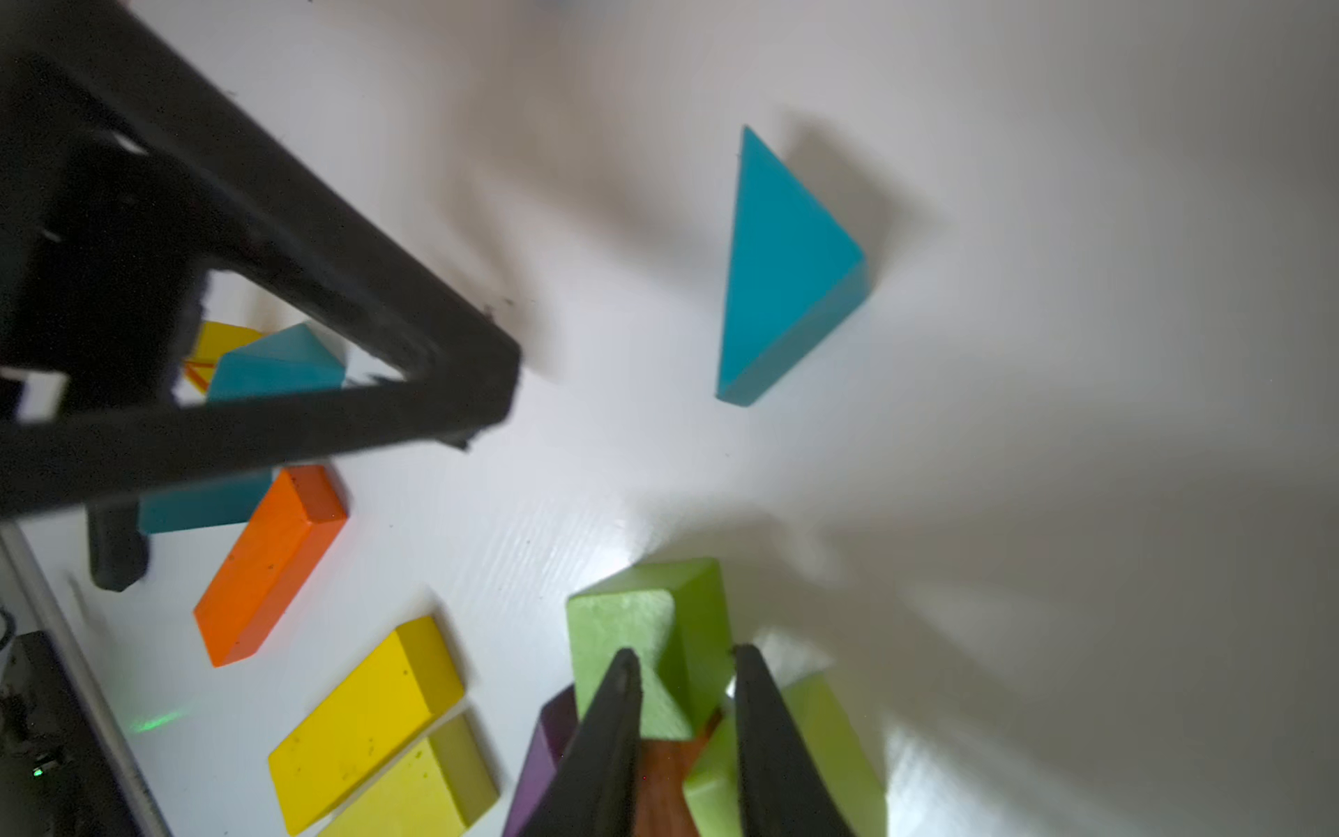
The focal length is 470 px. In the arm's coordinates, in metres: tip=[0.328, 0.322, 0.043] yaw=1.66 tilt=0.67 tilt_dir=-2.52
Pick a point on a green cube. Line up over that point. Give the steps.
Green cube: at (853, 782)
Going straight down, the gripper lands at: (683, 673)
Gap right in the picture ≈ 0.032 m
Gap up in the picture ≈ -0.025 m
Picture right, in the arm's axes = (cos(yaw), sin(yaw)) = (cos(1.66), sin(1.66)) = (-0.089, 0.996)
Picture up, in the arm's axes = (-sin(yaw), cos(yaw)) = (-0.996, -0.089)
Move = gap right × picture right + gap up × picture up = 0.032 × (-0.089, 0.996) + (-0.025) × (-0.996, -0.089) = (0.022, 0.034) m
Goal = tip + move = (0.328, 0.322) + (0.022, 0.034) = (0.350, 0.356) m
Length of the move = √(0.022² + 0.034²) = 0.040 m
Lined up to begin with (within 0.02 m)? 0.040 ≥ 0.02, so no
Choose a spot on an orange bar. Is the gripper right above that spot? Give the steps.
Orange bar: at (300, 515)
Going straight down, the gripper lands at: (683, 673)
Gap right in the picture ≈ -0.160 m
Gap up in the picture ≈ 0.022 m
Picture right, in the arm's axes = (cos(yaw), sin(yaw)) = (cos(1.66), sin(1.66)) = (-0.089, 0.996)
Picture up, in the arm's axes = (-sin(yaw), cos(yaw)) = (-0.996, -0.089)
Move = gap right × picture right + gap up × picture up = -0.160 × (-0.089, 0.996) + 0.022 × (-0.996, -0.089) = (-0.008, -0.161) m
Goal = tip + move = (0.328, 0.322) + (-0.008, -0.161) = (0.320, 0.161) m
Length of the move = √((-0.008)² + (-0.161)²) = 0.161 m
Lined up (within 0.02 m)? 0.161 ≥ 0.02, so no
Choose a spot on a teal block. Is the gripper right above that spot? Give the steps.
Teal block: at (797, 263)
Going straight down, the gripper lands at: (683, 673)
Gap right in the picture ≈ 0.024 m
Gap up in the picture ≈ 0.081 m
Picture right, in the arm's axes = (cos(yaw), sin(yaw)) = (cos(1.66), sin(1.66)) = (-0.089, 0.996)
Picture up, in the arm's axes = (-sin(yaw), cos(yaw)) = (-0.996, -0.089)
Move = gap right × picture right + gap up × picture up = 0.024 × (-0.089, 0.996) + 0.081 × (-0.996, -0.089) = (-0.083, 0.017) m
Goal = tip + move = (0.328, 0.322) + (-0.083, 0.017) = (0.245, 0.339) m
Length of the move = √((-0.083)² + 0.017²) = 0.085 m
Lined up (within 0.02 m)? 0.085 ≥ 0.02, so no
